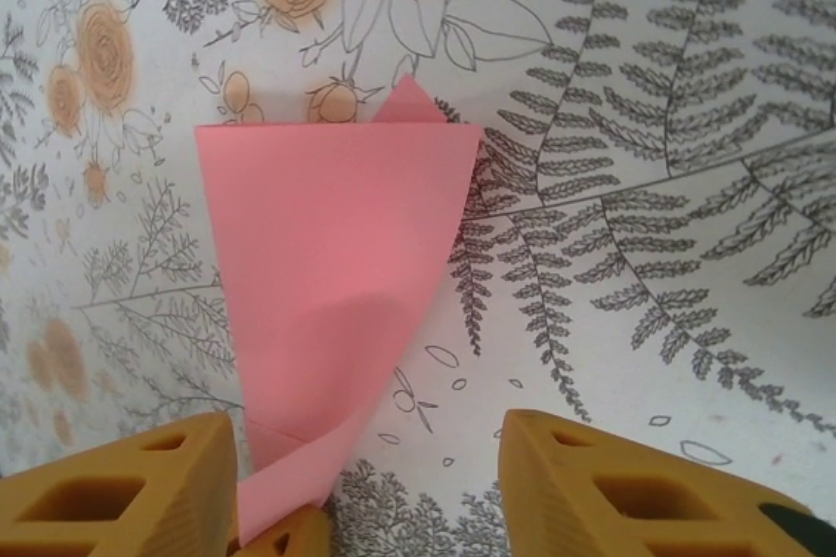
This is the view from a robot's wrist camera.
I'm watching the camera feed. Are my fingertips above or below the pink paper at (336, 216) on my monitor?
below
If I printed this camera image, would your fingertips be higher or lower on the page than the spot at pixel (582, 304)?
lower
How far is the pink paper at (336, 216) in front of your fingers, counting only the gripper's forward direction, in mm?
approximately 66 millimeters
